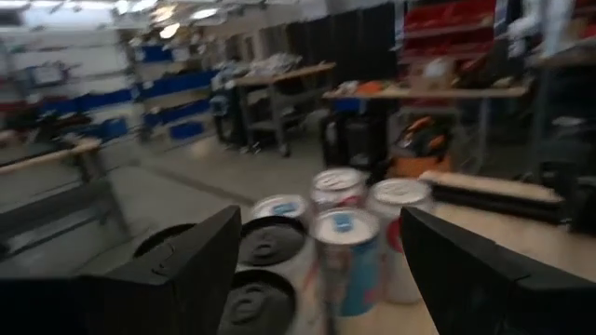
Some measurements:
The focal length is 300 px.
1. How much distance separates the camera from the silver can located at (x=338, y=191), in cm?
32.2
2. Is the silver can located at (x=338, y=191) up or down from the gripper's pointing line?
down
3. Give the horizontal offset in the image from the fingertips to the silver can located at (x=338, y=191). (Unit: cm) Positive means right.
+3.0
